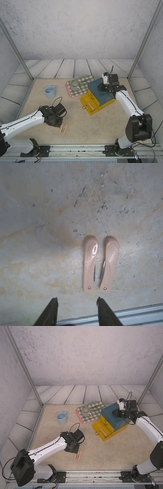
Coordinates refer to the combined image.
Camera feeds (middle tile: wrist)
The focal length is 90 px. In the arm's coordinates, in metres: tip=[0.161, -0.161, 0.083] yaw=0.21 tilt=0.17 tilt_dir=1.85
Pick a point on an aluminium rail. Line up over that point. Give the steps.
Aluminium rail: pixel (153, 309)
Spot straight below the gripper: (74, 264)
Gap right in the image ≈ 0.165 m
Gap up in the image ≈ -0.098 m
Image right, in the arm's axes = (cos(yaw), sin(yaw)) = (cos(0.21), sin(0.21)) = (0.978, 0.208)
Image up, in the arm's axes = (-sin(yaw), cos(yaw)) = (-0.208, 0.978)
Move = gap right × image right + gap up × image up = 0.165 × (0.978, 0.208) + (-0.098) × (-0.208, 0.978) = (0.182, -0.062) m
Goal = tip + move = (0.161, -0.161) + (0.182, -0.062) = (0.343, -0.223) m
Length of the move = √(0.182² + (-0.062)²) = 0.192 m
Already lined up (within 0.02 m)? 0.192 ≥ 0.02, so no
